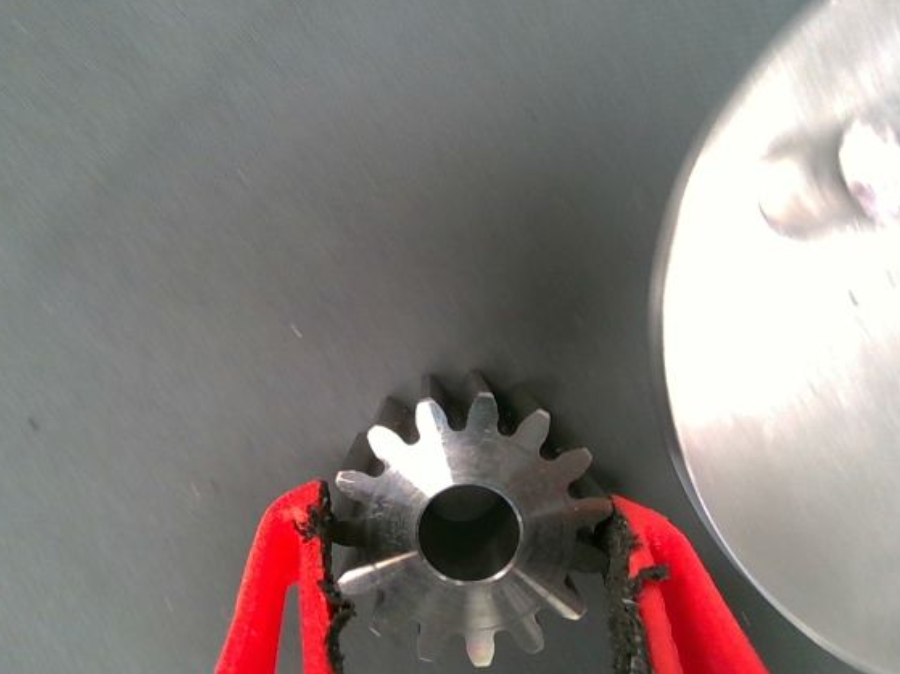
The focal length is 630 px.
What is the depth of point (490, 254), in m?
0.11
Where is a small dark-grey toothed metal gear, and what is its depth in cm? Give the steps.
Pixel: (467, 523)
Endpoints: (382, 425), (538, 609)
Span in pixels = √((538 - 382)² + (609 - 425)²) = 241 px
Physical span ≈ 3.4 cm
Depth = focal length × physical span / span in pixels = 630 × 3.4 / 241 = 8.9 cm
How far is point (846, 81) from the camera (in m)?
0.10
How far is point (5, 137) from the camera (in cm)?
11.2
